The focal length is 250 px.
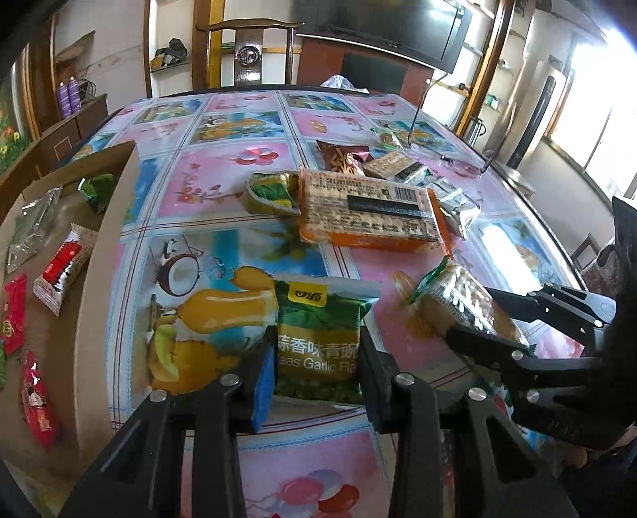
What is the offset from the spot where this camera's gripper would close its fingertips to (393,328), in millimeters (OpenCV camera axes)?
(48, 3, 14)

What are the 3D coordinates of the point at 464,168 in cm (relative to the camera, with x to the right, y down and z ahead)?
(23.1, -15.7, 31.2)

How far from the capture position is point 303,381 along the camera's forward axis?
4.01 inches

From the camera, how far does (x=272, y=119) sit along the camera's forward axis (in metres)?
0.325

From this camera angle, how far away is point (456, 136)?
40.8 centimetres

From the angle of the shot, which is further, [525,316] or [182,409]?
[525,316]

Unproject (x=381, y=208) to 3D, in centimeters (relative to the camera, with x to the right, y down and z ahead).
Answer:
(4.7, -4.4, 17.3)

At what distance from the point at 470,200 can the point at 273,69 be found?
5.158ft

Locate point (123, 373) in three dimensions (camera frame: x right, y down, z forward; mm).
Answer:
(-111, 60, 97)

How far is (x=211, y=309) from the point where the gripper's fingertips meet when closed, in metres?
0.063

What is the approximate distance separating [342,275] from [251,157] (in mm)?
171

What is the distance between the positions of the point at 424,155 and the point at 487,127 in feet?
8.140

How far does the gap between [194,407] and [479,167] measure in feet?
1.509

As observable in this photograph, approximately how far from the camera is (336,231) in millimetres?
162

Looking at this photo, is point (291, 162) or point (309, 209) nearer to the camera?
point (309, 209)

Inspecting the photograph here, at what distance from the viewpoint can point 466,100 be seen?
5.154ft

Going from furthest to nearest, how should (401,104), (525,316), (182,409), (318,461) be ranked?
(401,104), (525,316), (318,461), (182,409)

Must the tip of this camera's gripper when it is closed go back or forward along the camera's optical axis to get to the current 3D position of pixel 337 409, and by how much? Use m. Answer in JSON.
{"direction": "back", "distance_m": 0.019}

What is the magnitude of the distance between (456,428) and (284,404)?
8.2cm

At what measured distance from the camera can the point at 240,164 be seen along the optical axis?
0.230m

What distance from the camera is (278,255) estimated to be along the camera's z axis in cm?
16.6

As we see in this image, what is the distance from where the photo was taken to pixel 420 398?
65mm

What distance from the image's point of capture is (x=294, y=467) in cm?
9.0

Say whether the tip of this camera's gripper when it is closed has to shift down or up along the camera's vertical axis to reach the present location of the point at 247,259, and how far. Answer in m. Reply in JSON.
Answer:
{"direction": "up", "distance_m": 0.041}

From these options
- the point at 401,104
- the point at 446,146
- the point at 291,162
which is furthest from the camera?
the point at 401,104

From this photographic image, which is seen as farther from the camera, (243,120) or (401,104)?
(401,104)

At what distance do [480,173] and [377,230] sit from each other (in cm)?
29.3
